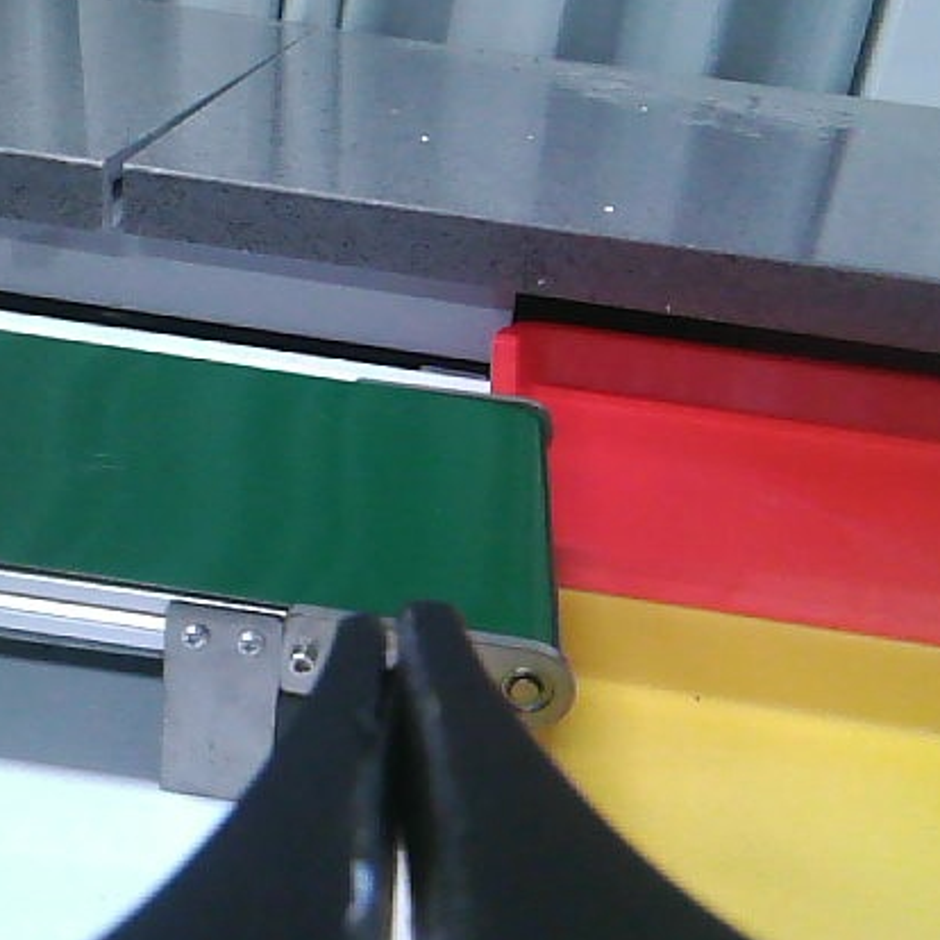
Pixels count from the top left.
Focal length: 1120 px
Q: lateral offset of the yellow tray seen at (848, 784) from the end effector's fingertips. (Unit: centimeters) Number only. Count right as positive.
14.6
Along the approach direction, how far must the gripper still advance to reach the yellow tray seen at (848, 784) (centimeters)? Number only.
20.2
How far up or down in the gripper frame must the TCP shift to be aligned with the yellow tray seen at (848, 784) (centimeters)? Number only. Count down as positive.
17.8
